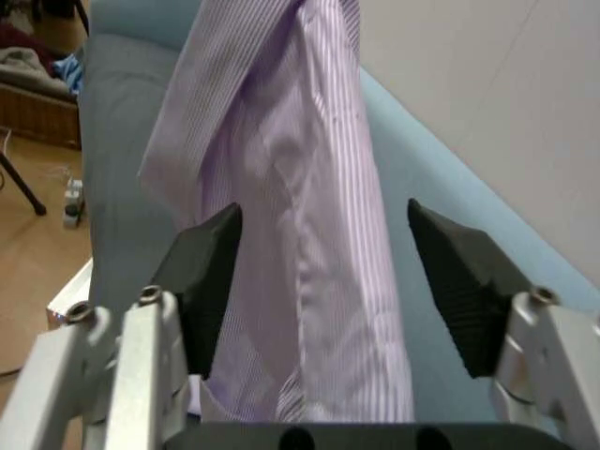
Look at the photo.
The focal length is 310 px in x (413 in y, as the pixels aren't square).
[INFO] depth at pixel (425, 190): 69 centimetres
